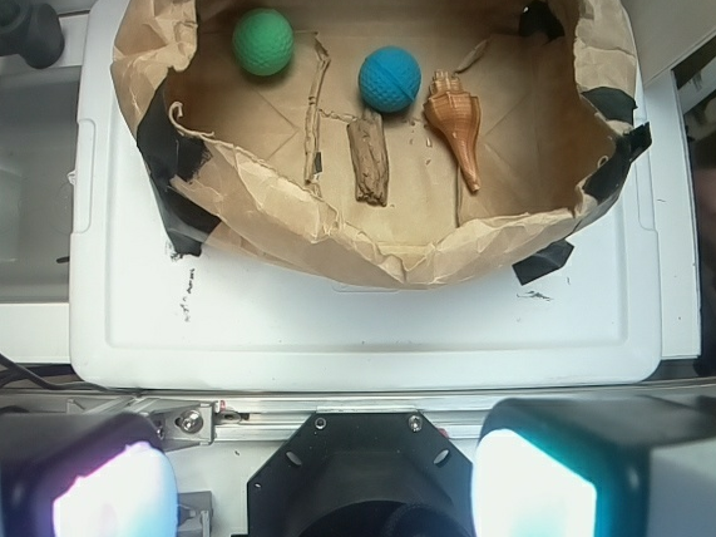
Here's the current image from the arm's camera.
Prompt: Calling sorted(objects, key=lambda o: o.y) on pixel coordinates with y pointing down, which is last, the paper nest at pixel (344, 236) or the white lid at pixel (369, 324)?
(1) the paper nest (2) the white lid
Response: 2

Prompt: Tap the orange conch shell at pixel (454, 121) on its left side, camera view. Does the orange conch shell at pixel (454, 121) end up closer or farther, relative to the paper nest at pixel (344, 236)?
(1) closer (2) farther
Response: 2

